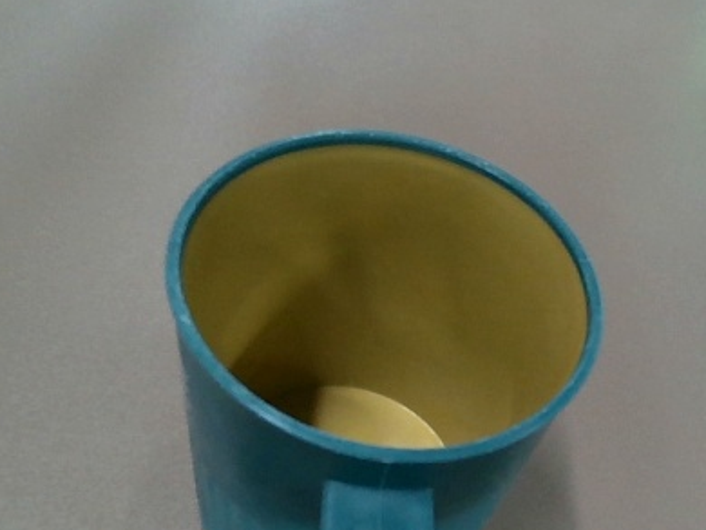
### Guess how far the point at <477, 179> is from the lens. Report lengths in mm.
154

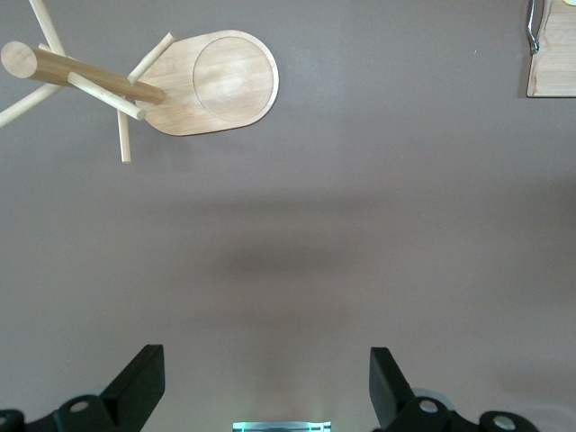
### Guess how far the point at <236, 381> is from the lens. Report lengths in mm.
655

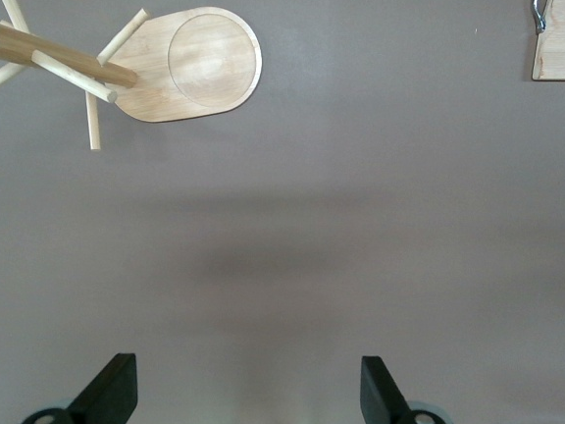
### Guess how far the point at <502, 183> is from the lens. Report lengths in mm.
582

